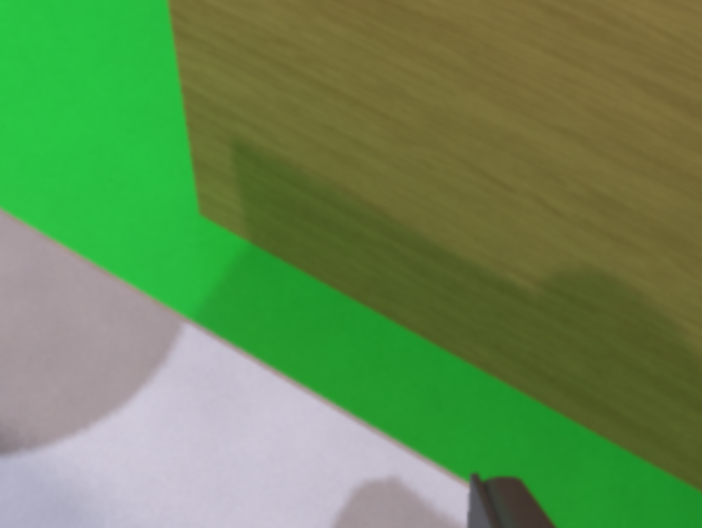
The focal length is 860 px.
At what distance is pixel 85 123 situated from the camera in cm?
110.1

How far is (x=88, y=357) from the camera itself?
22.2 centimetres

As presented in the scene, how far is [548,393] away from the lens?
0.940 m

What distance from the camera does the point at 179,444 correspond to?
0.213 metres

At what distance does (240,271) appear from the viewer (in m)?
1.016

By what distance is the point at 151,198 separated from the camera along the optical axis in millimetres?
1055

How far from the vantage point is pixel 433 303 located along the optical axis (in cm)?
91.8

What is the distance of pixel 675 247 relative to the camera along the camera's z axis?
659 mm
